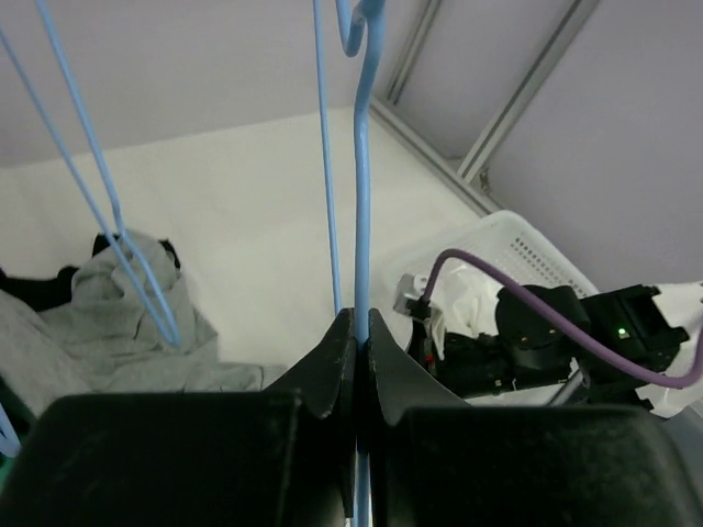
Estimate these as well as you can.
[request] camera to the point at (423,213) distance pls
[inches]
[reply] about 33.9 inches
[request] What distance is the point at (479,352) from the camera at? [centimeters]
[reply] about 40.7 centimeters
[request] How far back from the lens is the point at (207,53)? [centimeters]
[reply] about 68.0 centimeters
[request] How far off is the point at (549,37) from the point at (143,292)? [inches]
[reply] about 28.3 inches
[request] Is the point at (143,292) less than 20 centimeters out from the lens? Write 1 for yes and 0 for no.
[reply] 0
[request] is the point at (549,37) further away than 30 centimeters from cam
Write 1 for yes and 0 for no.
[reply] 1
